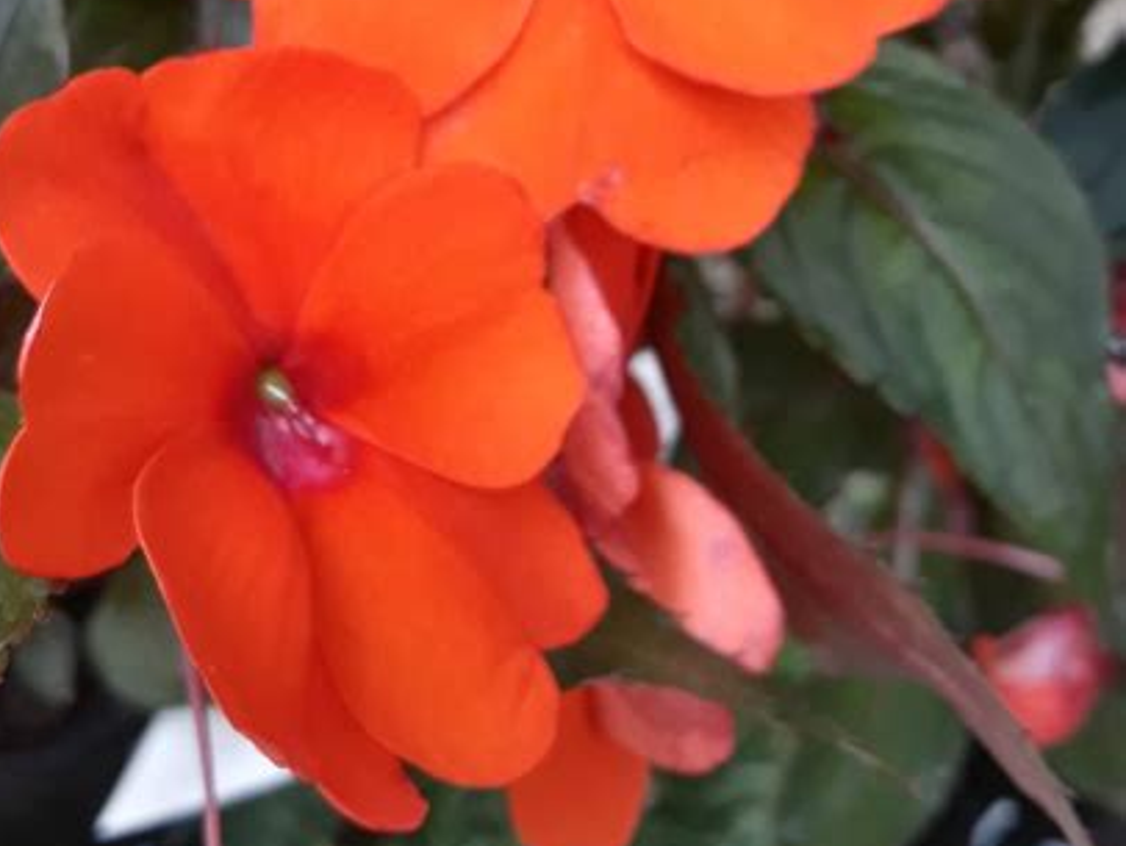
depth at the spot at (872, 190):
26 centimetres.
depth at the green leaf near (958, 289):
25 centimetres.
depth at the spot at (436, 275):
20 centimetres.
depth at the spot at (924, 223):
26 centimetres.
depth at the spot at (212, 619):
20 centimetres.
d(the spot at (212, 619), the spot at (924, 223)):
9 centimetres.
